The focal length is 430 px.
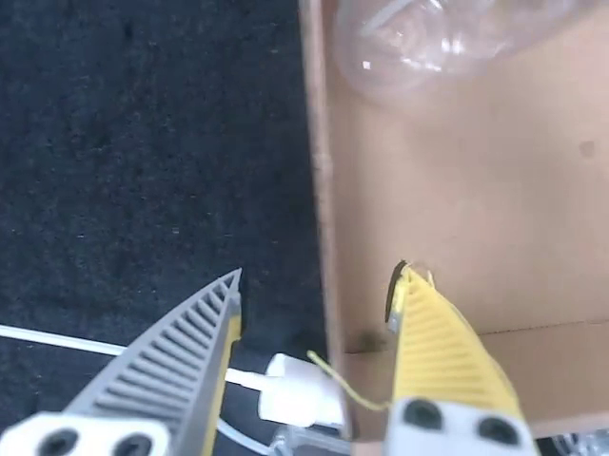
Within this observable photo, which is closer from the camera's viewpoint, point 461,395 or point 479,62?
point 461,395

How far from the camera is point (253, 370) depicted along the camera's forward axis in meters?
0.170

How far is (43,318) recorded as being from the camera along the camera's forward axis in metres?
0.165

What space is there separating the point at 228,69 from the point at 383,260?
0.297 ft

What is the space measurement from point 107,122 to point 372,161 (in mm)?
97

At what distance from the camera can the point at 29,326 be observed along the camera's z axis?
0.544 ft

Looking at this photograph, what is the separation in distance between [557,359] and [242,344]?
0.374ft

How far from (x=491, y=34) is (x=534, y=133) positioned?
0.039 m

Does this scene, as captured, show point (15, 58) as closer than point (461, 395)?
No

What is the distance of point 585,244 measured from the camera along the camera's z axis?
166 millimetres

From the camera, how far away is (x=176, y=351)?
97 millimetres

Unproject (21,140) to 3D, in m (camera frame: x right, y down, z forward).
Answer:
(-0.098, -0.030, 0.156)

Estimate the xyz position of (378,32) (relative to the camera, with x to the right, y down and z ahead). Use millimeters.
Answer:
(30, -67, 153)

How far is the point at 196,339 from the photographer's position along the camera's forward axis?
0.101 metres

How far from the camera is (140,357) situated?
93 mm

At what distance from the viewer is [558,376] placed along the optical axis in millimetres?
144

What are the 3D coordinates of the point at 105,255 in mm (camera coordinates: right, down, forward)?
(-70, 12, 163)

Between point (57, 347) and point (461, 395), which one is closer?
point (461, 395)

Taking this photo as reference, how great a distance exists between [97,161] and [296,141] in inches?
2.86

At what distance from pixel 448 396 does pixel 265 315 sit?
9.0 centimetres

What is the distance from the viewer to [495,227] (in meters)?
0.164
